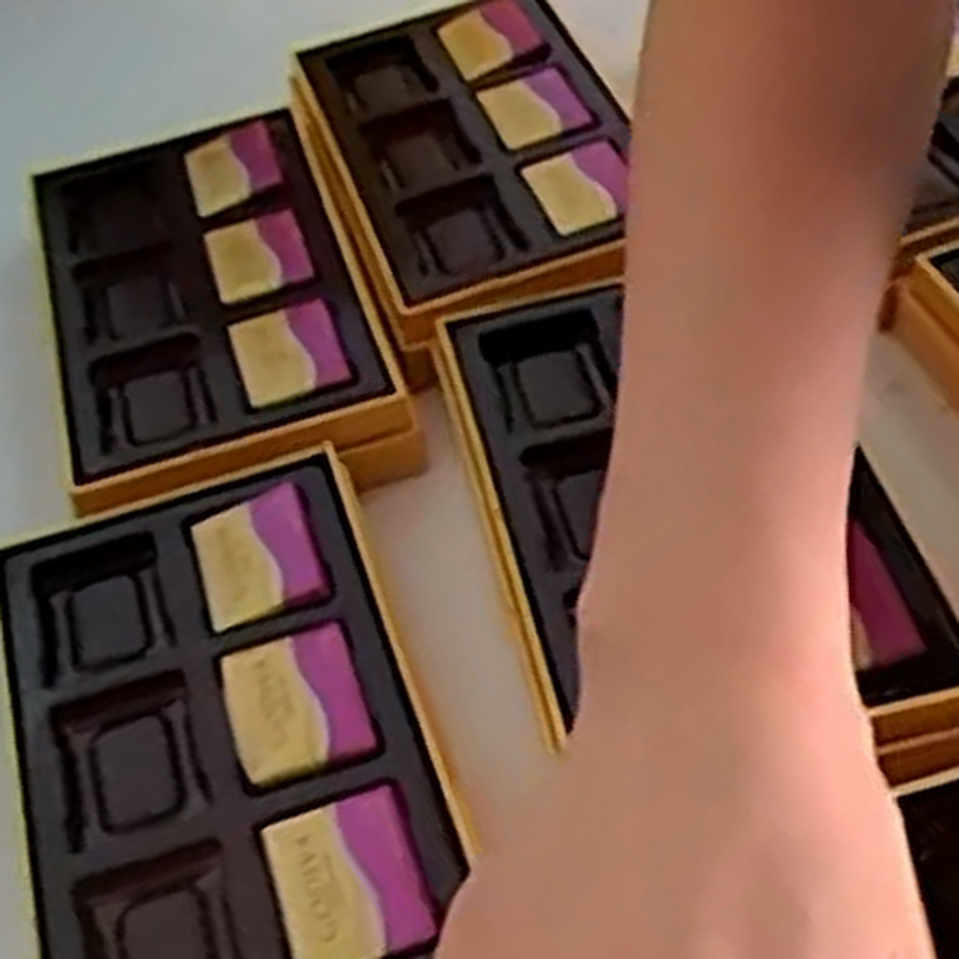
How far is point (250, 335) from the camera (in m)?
0.461
